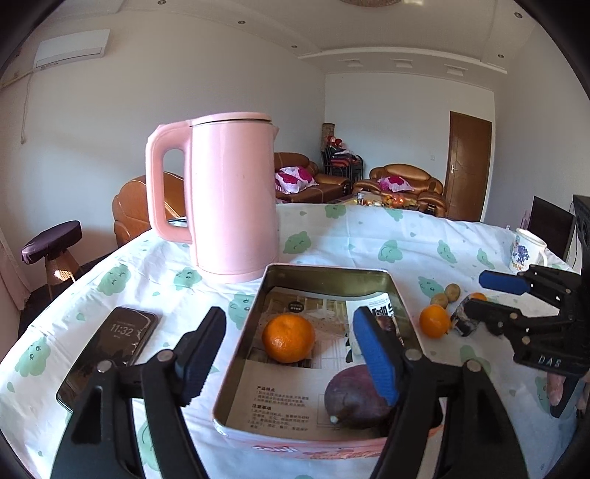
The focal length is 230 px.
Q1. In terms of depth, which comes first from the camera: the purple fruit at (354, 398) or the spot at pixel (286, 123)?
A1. the purple fruit at (354, 398)

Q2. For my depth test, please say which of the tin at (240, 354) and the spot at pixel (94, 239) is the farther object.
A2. the spot at pixel (94, 239)

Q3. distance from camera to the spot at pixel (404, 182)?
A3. 10.1 ft

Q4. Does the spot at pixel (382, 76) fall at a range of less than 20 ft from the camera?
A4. yes

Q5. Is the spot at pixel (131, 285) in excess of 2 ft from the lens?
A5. no

